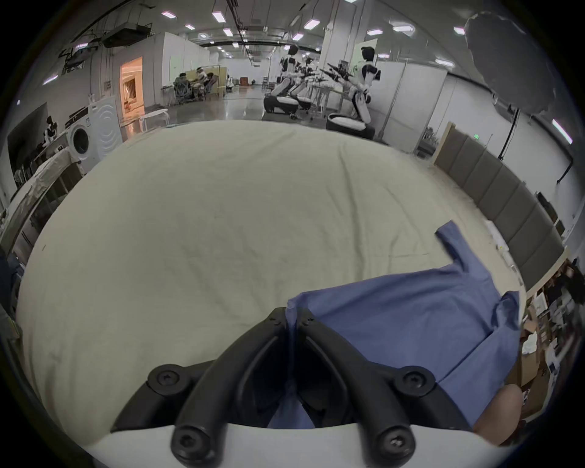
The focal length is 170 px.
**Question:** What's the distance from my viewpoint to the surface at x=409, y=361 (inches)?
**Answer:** 5.0 in

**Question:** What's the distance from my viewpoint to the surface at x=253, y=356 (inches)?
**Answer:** 2.5 in

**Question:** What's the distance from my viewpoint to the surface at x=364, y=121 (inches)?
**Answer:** 82.8 in

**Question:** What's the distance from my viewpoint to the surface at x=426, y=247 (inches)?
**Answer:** 11.3 in

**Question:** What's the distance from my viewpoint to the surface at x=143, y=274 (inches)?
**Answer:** 6.5 in

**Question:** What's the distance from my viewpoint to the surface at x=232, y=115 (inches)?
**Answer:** 109.7 in

